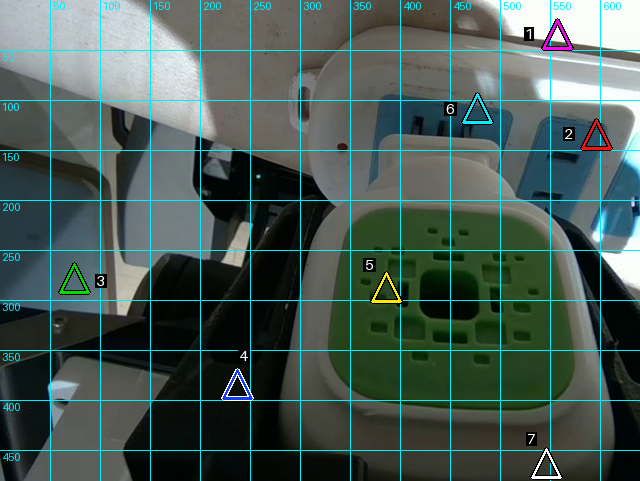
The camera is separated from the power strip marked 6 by 6 inches.
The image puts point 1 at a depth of 6 inches.
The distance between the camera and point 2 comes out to 5 inches.
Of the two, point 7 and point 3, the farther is point 3.
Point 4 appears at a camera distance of 3 inches.
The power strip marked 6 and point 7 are 4 inches apart.
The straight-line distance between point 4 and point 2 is 5 inches.
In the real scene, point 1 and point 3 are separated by 39 inches, point to point.
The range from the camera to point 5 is 3 inches.
